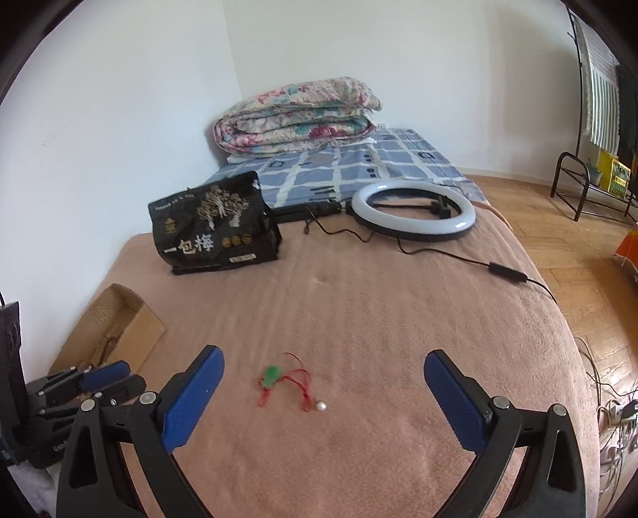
Operator: What depth does the camera see the red-corded green pendant at [271, 376] at in mm? Tell me briefly.
Robot: 257 mm.
Operator: Distance of point [456, 115] from the lens in mm? Answer in a sentence.
Robot: Point [456, 115] sits about 1109 mm away.
Operator: Let me check the distance from point [455, 399] to the red-corded green pendant at [271, 376]. Answer in mm. Answer in a sentence.
Robot: The distance is about 222 mm.
Operator: Looking at this photo, what's the depth of point [144, 281] in mm? Tell me briefly.
Robot: 435 mm or so.
Operator: From this vantage point, how far off is point [229, 406] in mm? Tell me briefly.
Robot: 233 mm, roughly.
Operator: Which is farther from the spot the photo was taken from, point [342, 137] or point [455, 399]? Tell me briefly.
Robot: Point [342, 137], by depth.
